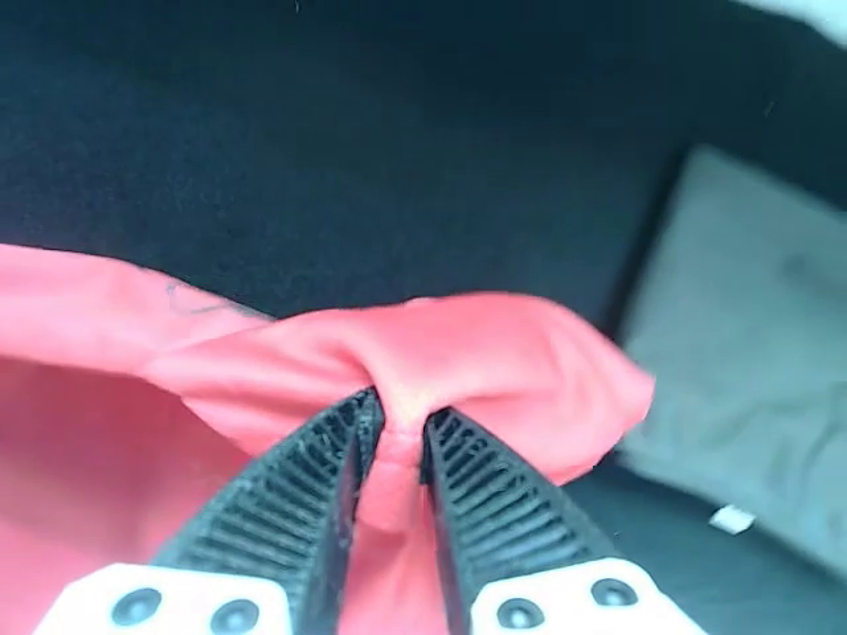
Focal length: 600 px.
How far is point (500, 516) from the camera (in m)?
0.093
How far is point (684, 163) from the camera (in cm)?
30.0
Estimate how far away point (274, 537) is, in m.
0.088
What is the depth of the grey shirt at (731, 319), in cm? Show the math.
True span ≈ 18.1 cm
Endpoints: (731, 156), (731, 531)
Apparent span = 531 - 156 = 375 px
Distance = focal length × true span / apparent span = 600 × 18.1 / 375 = 29.0 cm
